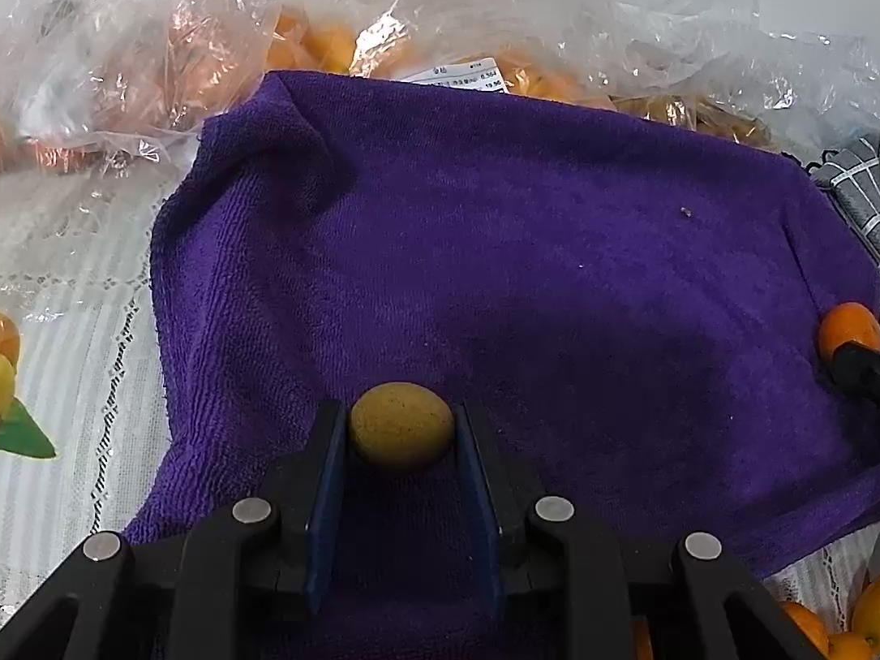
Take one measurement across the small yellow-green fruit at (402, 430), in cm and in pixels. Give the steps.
Actual size: about 2.0 cm
Opposite edges: (402, 382), (402, 468)
Size in the image = 468 - 382 = 86 px
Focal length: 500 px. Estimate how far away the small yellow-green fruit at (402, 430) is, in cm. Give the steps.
Depth = focal length * actual size / size in the image = 500 * 2.0 / 86 = 11.6 cm
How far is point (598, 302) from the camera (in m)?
0.183
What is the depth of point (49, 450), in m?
0.119
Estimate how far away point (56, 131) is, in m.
0.178
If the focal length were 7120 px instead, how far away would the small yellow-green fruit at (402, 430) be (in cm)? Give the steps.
Depth = focal length * actual size / size in the image = 7120 * 2.0 / 86 = 165.6 cm
